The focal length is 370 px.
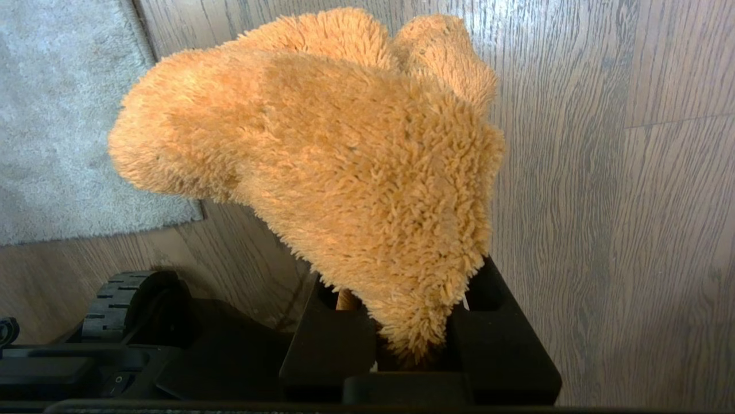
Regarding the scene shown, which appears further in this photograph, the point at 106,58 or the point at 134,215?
the point at 134,215

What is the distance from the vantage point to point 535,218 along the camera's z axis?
0.489 meters

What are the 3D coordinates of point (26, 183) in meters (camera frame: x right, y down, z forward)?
(-0.439, -0.023, 0.474)

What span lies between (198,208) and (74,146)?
0.161 metres

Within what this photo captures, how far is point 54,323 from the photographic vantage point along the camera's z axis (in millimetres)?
577

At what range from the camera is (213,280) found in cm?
53.8

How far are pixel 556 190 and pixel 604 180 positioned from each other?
0.204ft

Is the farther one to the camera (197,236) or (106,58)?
(197,236)

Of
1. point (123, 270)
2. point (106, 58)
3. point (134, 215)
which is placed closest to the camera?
point (106, 58)

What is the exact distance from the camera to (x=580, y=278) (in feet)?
1.726

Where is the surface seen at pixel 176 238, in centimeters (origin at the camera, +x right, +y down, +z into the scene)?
(-26.4, 5.0, 51.3)

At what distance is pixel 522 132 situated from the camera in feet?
1.457

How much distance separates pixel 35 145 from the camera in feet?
1.490

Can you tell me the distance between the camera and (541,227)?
49.4 cm

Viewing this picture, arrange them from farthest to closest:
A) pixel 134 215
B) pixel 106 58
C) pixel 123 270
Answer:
pixel 123 270
pixel 134 215
pixel 106 58

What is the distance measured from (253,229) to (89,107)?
23.6 cm

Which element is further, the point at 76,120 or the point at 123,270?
the point at 123,270

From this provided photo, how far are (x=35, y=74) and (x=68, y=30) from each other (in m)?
0.071

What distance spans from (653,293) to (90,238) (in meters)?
0.819

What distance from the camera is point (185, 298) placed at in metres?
0.516

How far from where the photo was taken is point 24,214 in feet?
1.610

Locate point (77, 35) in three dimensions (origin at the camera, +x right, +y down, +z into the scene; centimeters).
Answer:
(-31.6, -18.2, 40.4)

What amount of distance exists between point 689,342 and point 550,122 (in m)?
0.430
